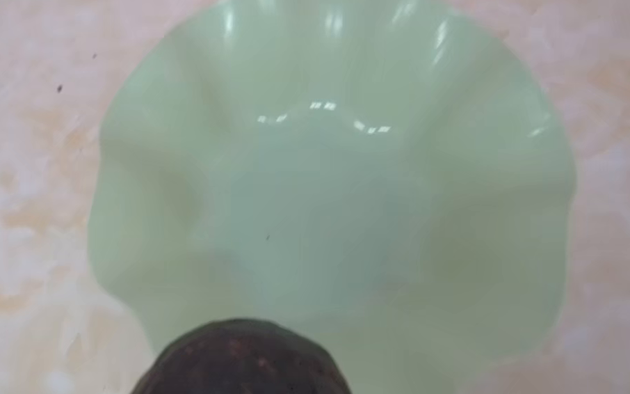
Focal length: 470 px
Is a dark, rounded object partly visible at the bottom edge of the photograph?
Yes, a dark, rounded object is partly visible at the bottom edge.
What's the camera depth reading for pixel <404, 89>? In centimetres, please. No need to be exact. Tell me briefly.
It's 29 cm away.
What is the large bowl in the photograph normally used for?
It is normally used for holding or serving food, such as fruit.
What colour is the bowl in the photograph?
The bowl is pale green.
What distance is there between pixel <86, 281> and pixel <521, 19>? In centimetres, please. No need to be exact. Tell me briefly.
I'd say 33 cm.
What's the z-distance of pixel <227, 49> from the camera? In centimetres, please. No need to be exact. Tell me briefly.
Close to 27 cm.
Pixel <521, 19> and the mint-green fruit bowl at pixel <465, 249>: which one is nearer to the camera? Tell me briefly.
The mint-green fruit bowl at pixel <465, 249>.
